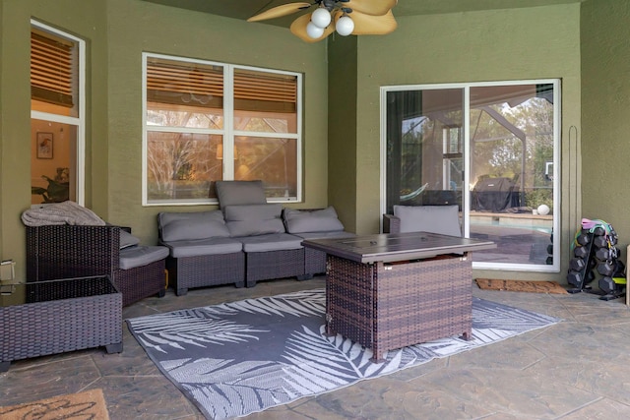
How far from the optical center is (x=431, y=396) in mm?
2354

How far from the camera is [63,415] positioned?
7.00ft

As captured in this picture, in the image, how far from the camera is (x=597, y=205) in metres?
4.87

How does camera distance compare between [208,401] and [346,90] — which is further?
[346,90]

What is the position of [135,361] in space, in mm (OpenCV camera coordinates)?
(-1138, 960, 2840)

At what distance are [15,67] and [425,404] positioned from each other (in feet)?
13.5

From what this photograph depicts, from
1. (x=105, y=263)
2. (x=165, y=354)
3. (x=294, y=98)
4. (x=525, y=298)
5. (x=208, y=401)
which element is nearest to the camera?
(x=208, y=401)

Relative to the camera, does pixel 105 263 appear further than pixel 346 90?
No

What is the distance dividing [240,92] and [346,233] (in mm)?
2345

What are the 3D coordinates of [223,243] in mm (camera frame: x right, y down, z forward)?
(-969, 356, 4773)

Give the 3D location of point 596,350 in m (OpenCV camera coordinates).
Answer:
(1.89, 0.94, 3.01)

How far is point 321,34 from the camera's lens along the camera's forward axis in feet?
12.3

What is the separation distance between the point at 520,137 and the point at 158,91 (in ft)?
14.3

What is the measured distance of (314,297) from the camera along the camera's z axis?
447cm

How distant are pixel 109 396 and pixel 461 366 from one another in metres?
2.01

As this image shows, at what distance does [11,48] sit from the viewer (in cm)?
377

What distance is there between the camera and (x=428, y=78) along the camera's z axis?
17.9 feet

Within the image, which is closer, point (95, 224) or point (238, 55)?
point (95, 224)

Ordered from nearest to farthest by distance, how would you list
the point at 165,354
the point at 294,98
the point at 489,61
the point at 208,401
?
the point at 208,401, the point at 165,354, the point at 489,61, the point at 294,98

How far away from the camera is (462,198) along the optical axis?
546cm

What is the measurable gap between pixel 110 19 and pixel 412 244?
167 inches

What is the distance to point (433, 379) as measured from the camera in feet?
8.45

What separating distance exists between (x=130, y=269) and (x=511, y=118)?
4.47 m
